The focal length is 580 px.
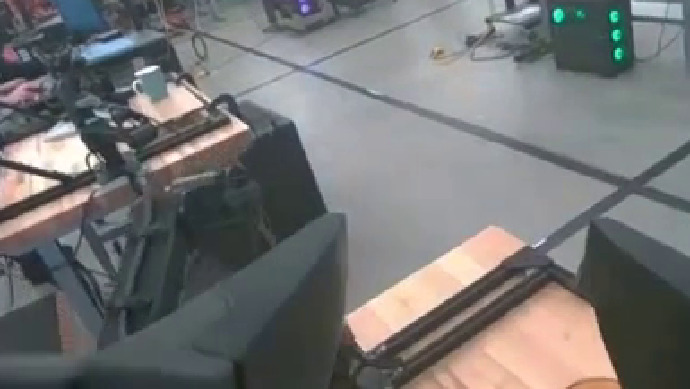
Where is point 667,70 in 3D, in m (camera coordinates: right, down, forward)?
(2.158, -0.825, 3.619)

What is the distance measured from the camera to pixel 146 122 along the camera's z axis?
2028mm

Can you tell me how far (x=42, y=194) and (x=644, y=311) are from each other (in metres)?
2.17

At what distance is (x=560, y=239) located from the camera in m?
2.49

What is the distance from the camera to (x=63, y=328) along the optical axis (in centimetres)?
270.8

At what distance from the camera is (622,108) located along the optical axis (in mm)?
3351

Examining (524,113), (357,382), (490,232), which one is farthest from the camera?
(524,113)

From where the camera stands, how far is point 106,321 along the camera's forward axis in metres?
0.45

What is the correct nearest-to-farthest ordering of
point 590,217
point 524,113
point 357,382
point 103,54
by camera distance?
point 357,382 < point 590,217 < point 103,54 < point 524,113

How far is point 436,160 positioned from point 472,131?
39.7 cm

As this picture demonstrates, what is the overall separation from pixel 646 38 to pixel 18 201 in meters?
3.99

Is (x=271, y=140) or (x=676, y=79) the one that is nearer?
(x=271, y=140)

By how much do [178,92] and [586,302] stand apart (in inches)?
83.11

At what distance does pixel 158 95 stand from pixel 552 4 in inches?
112.61

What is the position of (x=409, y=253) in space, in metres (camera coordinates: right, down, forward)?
(0.311, 0.277, 2.768)

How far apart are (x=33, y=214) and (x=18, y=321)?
1213 mm

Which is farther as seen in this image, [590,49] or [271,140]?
[590,49]

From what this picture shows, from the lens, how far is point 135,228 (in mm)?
503

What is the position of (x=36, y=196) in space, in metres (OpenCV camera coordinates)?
(-0.981, 0.000, 2.001)

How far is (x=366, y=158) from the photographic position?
12.633 ft

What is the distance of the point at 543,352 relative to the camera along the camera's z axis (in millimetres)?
798

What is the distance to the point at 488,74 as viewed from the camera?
4.57 m
